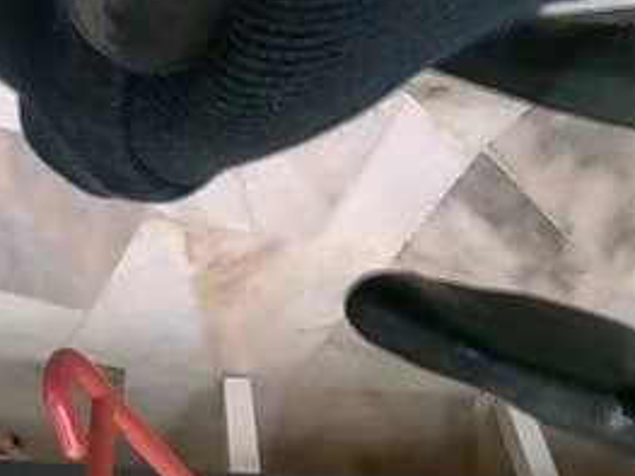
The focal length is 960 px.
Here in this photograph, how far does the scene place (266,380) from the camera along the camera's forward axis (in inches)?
54.13

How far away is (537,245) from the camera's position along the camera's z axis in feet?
4.152

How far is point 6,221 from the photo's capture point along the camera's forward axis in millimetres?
1105

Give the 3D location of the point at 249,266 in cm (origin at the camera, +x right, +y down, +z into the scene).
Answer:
(-8.7, 3.6, 121.8)

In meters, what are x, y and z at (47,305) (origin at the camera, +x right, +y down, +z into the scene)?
(-0.346, 0.088, 1.212)

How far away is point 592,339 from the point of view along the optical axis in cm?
21.6

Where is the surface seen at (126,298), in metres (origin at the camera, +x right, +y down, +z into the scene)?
(-0.244, 0.078, 1.223)

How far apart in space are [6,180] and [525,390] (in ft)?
3.099

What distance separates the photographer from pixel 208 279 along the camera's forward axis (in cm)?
122.1

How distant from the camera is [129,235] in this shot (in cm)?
115.1

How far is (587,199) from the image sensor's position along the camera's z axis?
122.4 centimetres

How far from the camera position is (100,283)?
1199 millimetres

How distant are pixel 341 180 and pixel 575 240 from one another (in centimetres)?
32.4

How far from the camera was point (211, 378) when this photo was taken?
1354 mm
